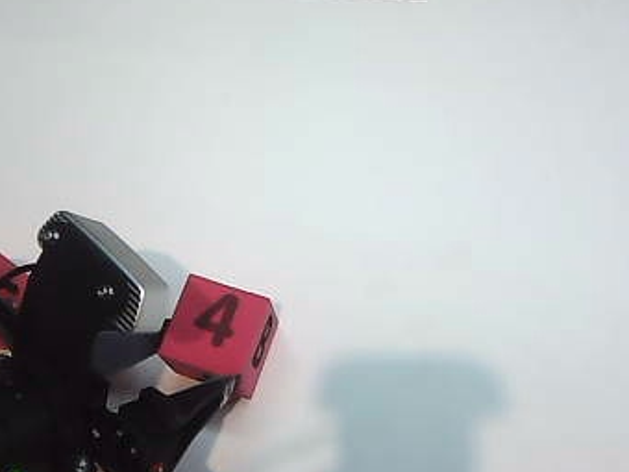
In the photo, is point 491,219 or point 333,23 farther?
point 333,23

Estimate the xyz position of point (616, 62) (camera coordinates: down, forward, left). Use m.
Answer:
(-0.111, 0.564, -0.191)

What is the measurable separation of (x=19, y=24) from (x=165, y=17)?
0.119m

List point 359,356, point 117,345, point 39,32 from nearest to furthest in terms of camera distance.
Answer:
1. point 117,345
2. point 359,356
3. point 39,32

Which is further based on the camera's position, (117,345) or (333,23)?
(333,23)

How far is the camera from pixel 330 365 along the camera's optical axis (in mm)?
510

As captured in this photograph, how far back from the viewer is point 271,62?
594 mm

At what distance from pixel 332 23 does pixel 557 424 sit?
0.304 m

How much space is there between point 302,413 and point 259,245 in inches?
4.37

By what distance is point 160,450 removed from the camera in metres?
0.386

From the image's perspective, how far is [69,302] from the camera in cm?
36.5

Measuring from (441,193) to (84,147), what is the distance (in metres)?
0.249

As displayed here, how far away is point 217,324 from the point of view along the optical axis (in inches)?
18.59

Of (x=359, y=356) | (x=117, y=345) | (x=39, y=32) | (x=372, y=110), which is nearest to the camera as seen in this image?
(x=117, y=345)

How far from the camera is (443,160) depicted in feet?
1.811

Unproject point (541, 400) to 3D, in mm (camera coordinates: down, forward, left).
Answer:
(92, 491, -125)

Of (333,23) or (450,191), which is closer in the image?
(450,191)

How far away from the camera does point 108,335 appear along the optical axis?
0.356m

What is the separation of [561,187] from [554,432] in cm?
14.8

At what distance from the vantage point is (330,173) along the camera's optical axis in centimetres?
55.7

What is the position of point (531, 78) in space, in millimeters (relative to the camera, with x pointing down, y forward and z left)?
(-102, 567, -140)

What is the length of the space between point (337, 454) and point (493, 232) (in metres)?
0.164

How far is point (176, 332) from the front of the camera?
472 mm
